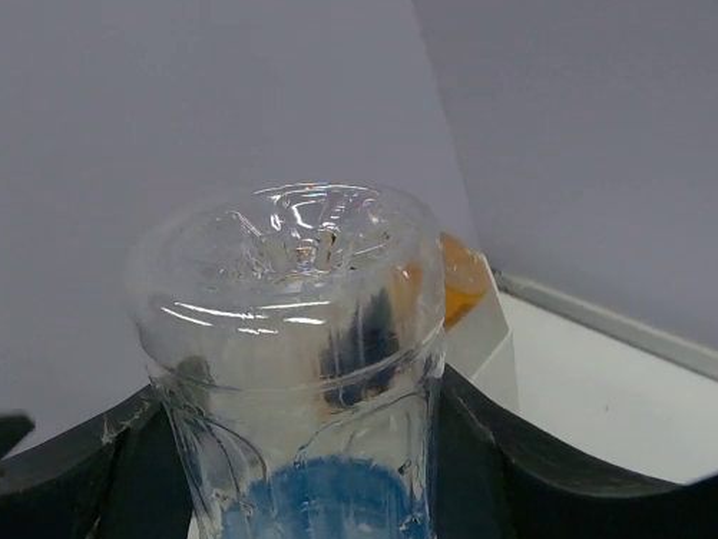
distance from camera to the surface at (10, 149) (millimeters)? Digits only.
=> 490
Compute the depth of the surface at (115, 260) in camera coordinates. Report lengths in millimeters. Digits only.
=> 568
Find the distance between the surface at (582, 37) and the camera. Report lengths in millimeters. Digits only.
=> 543
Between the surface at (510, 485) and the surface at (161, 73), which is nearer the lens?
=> surface at (510, 485)
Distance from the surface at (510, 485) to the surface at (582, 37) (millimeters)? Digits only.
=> 562
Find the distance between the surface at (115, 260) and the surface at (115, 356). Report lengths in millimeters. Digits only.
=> 107
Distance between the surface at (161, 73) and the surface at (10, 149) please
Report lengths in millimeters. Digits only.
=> 155
